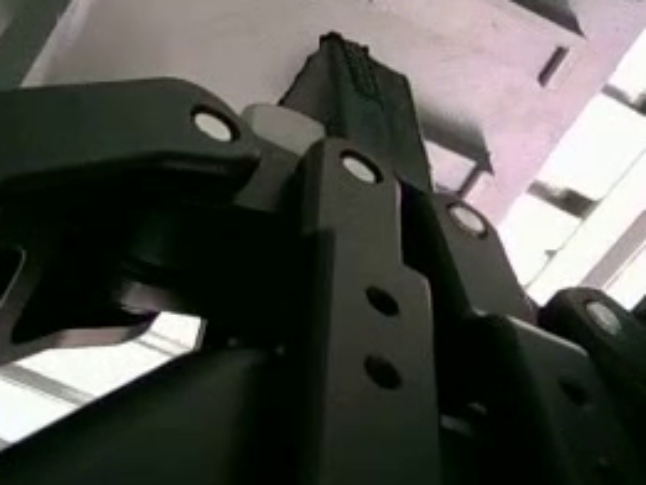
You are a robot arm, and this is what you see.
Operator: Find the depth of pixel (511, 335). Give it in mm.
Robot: About 104 mm
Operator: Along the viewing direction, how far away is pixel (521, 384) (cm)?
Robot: About 9.7 cm
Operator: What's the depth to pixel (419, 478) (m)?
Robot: About 0.078 m
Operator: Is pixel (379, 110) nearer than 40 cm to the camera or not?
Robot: Yep
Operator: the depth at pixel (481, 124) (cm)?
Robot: About 28.7 cm
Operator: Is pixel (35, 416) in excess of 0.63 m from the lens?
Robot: Nope
